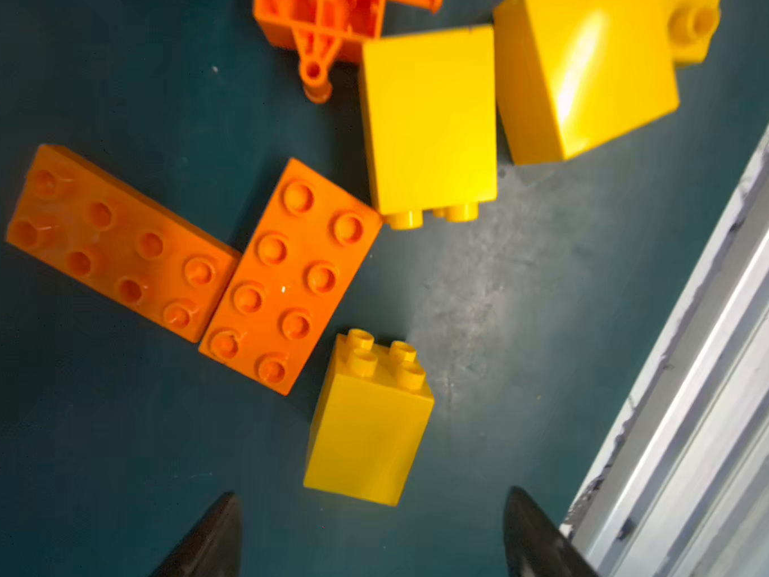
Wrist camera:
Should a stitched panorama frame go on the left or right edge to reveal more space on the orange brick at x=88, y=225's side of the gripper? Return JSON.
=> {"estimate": "left"}
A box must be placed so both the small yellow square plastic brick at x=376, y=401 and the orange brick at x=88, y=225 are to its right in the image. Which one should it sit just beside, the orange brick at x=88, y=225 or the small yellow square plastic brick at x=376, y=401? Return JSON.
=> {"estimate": "the orange brick"}
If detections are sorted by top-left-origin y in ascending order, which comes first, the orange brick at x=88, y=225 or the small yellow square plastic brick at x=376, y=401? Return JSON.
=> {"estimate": "the orange brick"}
